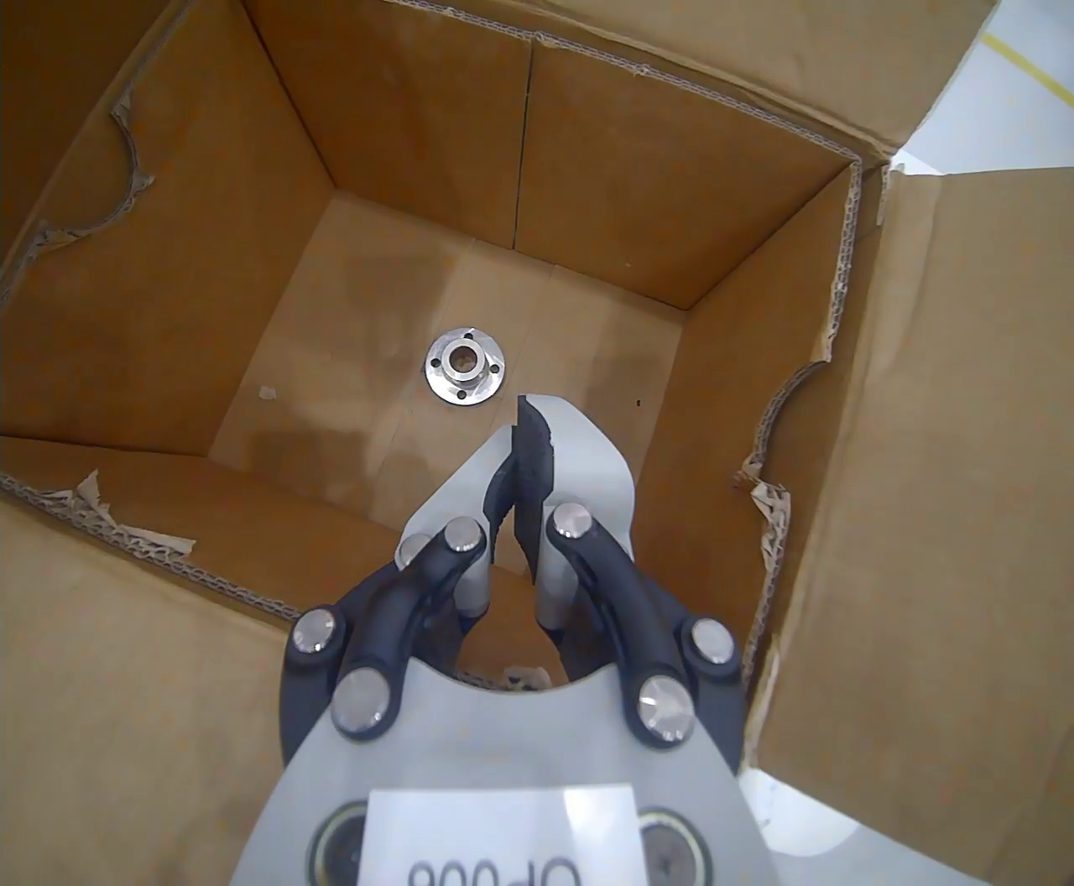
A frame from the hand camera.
Query: How far does the small round silver metal flange lie from the point of view of this shot? (Unit: inches)
Result: Roughly 11.4 in
Query: Could you tell me the width of the small round silver metal flange? (Unit: inches)
Result: Roughly 2.2 in
